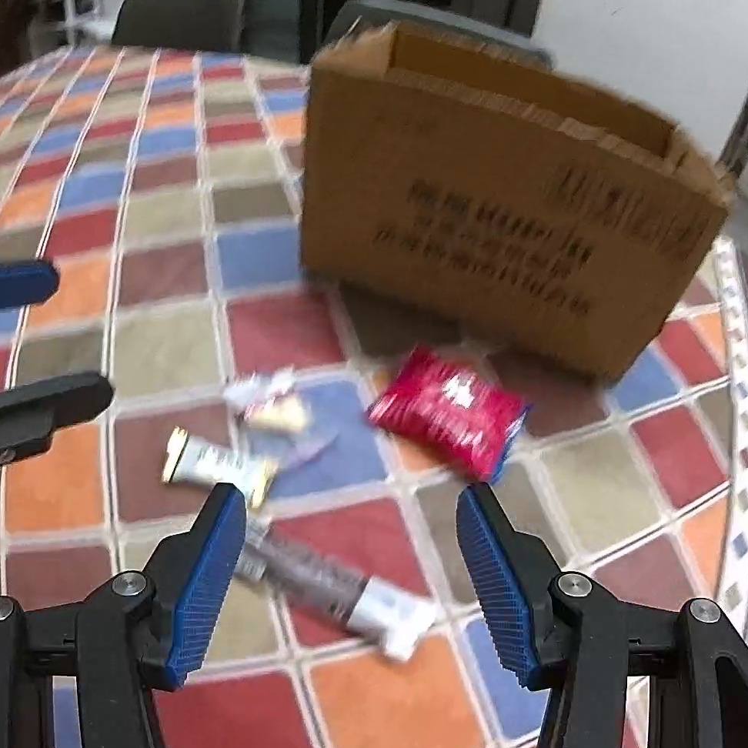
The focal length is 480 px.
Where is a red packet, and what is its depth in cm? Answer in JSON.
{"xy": [445, 412], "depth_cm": 24.0}
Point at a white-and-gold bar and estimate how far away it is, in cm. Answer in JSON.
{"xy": [214, 467], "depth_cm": 22.5}
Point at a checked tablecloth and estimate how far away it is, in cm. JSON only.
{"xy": [98, 265], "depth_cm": 32.1}
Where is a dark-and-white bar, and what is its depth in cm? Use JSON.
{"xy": [337, 585], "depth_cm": 19.0}
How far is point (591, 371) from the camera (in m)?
0.273
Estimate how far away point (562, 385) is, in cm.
28.1
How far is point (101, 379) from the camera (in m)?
0.123
